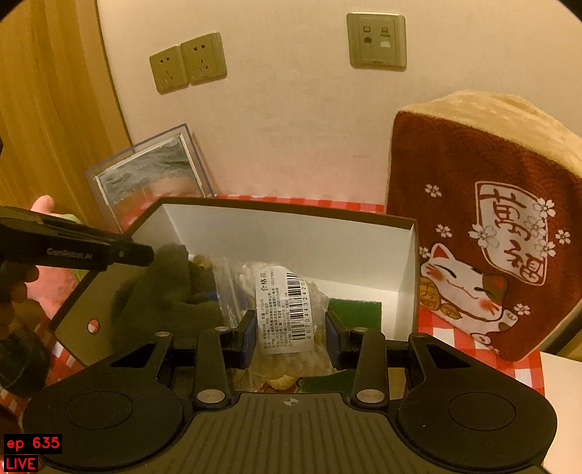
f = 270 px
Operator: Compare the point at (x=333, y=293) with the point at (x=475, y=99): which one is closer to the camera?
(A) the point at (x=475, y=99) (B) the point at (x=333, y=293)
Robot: A
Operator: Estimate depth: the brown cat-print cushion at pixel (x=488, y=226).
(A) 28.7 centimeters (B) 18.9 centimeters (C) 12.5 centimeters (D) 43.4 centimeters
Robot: B
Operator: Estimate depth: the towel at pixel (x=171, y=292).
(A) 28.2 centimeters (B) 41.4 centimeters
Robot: A
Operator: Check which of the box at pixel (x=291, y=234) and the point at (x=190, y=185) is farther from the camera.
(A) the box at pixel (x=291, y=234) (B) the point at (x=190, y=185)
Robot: B
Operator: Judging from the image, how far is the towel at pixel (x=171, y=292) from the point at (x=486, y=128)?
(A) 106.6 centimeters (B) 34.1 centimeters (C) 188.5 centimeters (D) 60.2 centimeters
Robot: B
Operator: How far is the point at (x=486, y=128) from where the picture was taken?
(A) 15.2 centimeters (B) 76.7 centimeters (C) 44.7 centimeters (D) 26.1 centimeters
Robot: A
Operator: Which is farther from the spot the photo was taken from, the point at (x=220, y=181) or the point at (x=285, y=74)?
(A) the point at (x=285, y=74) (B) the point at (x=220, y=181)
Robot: B
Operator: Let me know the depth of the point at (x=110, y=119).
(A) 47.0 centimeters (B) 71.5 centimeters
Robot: A
